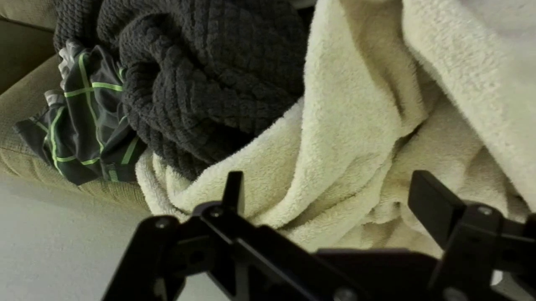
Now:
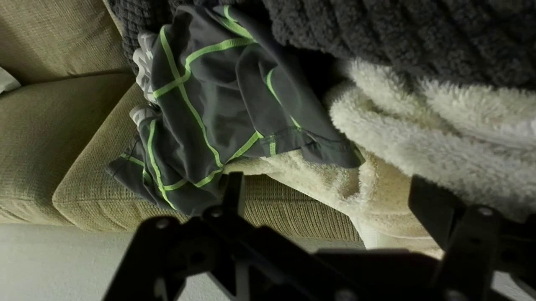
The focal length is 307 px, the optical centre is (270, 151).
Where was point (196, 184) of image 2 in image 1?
[82, 162]
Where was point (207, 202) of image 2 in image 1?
[89, 176]
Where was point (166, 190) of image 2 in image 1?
[58, 161]
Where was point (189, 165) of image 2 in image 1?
[80, 148]
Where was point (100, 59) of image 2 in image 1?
[35, 16]
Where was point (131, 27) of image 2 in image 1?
[63, 32]
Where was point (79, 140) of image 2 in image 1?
out of view
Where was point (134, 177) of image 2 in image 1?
[36, 139]
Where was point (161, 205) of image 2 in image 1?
[53, 167]
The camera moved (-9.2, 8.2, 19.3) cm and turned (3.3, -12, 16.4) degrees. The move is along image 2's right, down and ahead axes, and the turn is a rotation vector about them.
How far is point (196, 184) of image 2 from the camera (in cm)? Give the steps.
Match in image 1: (82, 162)
Lens distortion: small
Without the rotation = (82, 162) rotated by (-3.3, 12, -16.4) degrees = (171, 217)
Shift in y = 217 - 184 = 33 px
Pixels from centre = 217 - 151 = 66 px
Depth = (focal length × move down - pixels from centre × move ahead) / shift = (307 × 8.2 - 66 × 19.3) / 33 = (2517.4 - 1273.8) / 33 = 1243.6 / 33 = 37.7 cm
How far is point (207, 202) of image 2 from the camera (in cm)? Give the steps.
Match in image 1: (89, 176)
Lens distortion: small
Without the rotation = (89, 176) rotated by (-3.3, 12, -16.4) degrees = (180, 228)
Shift in x = 180 - 207 = -27 px
Pixels from centre = 180 - 270 = -90 px
Depth = (focal length × move right - pixels from centre × move ahead) / shift = (307 × (-9.2) - (-90) × 19.3) / (-27) = (-2824.4 - (-1737)) / (-27) = -1087.4 / (-27) = 40.3 cm
